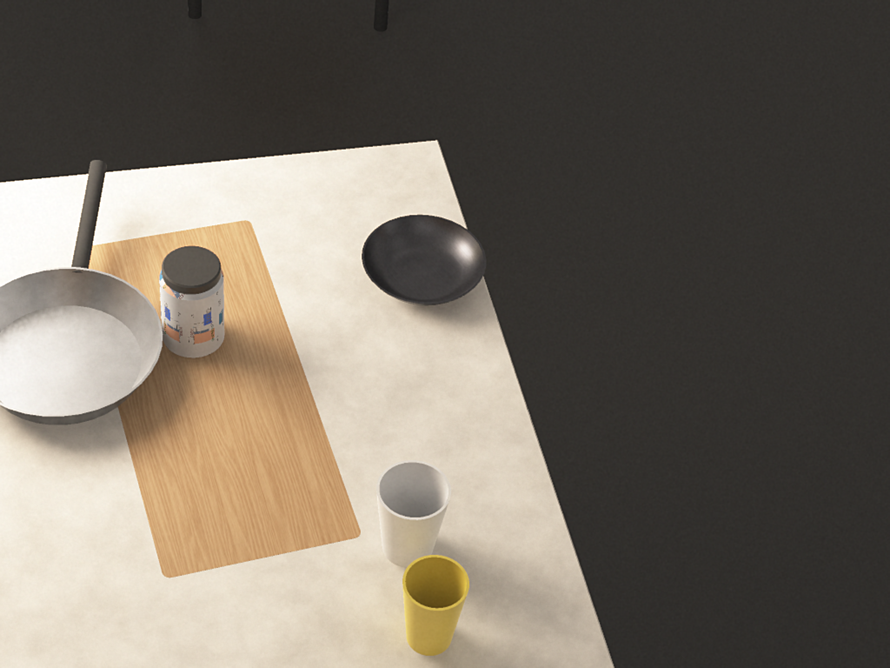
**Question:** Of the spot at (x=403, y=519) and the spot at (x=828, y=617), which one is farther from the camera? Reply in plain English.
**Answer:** Looking at the spot at (x=828, y=617) and the spot at (x=403, y=519), the one further back is the spot at (x=828, y=617).

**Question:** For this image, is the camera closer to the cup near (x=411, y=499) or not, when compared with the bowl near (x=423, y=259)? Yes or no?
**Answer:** yes

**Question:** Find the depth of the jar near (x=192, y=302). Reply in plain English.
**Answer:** The jar near (x=192, y=302) appears at a camera distance of 2.22 m.

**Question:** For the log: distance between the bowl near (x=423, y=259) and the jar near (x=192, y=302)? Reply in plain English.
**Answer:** Between the bowl near (x=423, y=259) and the jar near (x=192, y=302), the distance is 0.35 m.

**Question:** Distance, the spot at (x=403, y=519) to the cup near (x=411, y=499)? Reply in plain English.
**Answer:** The real-world distance between the spot at (x=403, y=519) and the cup near (x=411, y=499) is approximately 0.09 m.

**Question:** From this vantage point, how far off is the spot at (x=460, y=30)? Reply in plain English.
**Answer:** The spot at (x=460, y=30) sits 3.87 m from the camera.

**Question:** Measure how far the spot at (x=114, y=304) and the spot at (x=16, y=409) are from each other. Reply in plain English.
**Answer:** In the real scene, the spot at (x=114, y=304) and the spot at (x=16, y=409) are separated by 0.22 m, point to point.

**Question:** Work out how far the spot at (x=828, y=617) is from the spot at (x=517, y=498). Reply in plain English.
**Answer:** The straight-line distance between the spot at (x=828, y=617) and the spot at (x=517, y=498) is 0.96 m.

